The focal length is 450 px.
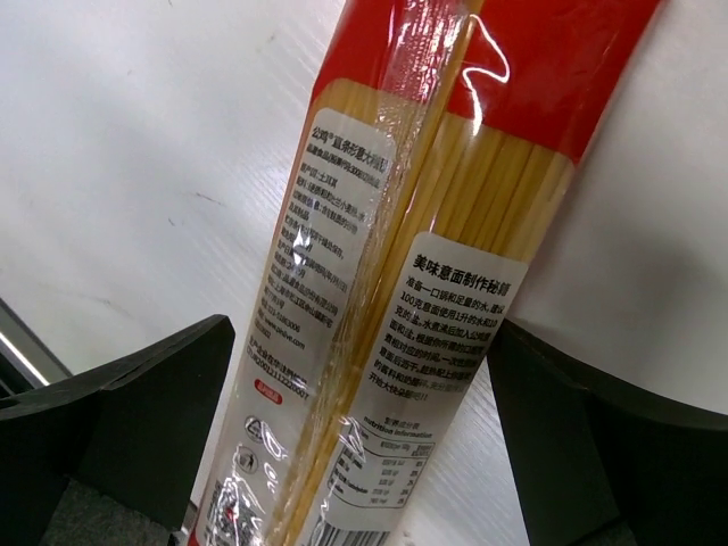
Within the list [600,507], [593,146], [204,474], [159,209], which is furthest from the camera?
[204,474]

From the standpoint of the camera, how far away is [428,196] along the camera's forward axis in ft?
0.359

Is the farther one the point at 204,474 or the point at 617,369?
the point at 204,474

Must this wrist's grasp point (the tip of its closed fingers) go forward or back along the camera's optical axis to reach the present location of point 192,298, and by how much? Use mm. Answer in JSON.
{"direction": "forward", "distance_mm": 35}

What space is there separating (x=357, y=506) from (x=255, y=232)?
0.328 ft

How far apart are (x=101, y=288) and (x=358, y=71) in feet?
0.519

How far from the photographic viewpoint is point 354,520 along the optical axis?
0.135m

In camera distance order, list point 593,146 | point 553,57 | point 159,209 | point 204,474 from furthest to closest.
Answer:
point 204,474, point 159,209, point 593,146, point 553,57

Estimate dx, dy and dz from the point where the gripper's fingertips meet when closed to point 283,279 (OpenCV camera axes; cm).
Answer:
(-2.0, -1.6, -2.2)

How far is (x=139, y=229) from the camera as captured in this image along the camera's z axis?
0.184 metres

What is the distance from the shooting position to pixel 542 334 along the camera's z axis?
0.473ft

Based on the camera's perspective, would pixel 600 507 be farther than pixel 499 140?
No

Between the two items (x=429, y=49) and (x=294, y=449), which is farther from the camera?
(x=294, y=449)

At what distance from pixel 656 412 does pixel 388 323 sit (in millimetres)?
61

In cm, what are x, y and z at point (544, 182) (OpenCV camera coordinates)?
(4.1, -2.1, 10.7)

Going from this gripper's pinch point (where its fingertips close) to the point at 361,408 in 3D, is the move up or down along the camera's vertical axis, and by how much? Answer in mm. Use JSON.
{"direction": "down", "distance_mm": 19}

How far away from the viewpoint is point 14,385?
226 millimetres

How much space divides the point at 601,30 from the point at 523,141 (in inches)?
1.15

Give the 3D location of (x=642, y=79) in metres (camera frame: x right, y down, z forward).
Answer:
(0.072, -0.051, 0.119)

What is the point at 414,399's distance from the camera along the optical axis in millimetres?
120

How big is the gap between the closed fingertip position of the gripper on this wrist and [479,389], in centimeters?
4.9

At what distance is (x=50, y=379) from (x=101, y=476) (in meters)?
0.186

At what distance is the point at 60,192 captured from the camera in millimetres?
193

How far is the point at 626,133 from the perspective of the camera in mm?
123

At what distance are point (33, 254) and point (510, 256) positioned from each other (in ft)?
0.712

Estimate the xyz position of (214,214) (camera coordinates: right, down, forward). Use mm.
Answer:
(-61, -21, 171)

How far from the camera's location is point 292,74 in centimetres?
14.8
